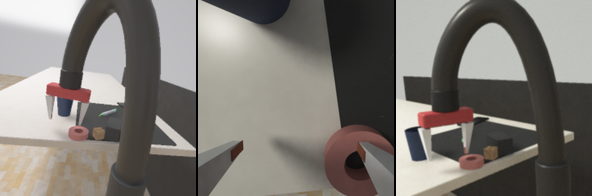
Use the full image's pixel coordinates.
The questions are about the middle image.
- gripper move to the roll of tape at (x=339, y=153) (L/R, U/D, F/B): Right: 0.036 meters, down: 0.014 meters, forward: 0.010 meters.
